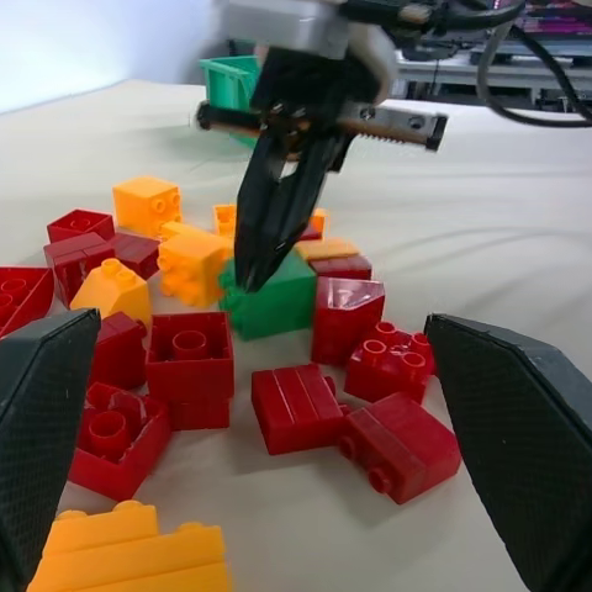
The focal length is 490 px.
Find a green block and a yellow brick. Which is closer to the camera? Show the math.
Green block: pixel (283, 307), depth: about 23.6 cm
Yellow brick: pixel (146, 200), depth: about 33.2 cm
Compare the depths: 23.6 < 33.2
Answer: green block
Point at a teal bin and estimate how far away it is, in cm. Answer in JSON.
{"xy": [231, 77], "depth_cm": 51.5}
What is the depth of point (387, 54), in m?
0.188
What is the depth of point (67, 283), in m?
0.252
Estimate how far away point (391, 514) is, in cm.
16.0
